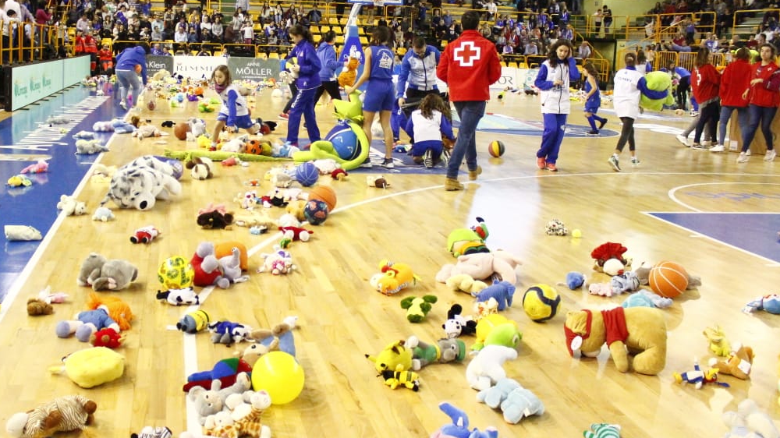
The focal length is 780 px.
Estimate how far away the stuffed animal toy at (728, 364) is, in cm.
414.8
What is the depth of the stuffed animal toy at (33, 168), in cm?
903.9
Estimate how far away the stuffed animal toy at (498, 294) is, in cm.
500.8
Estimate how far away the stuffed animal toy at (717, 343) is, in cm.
428.5
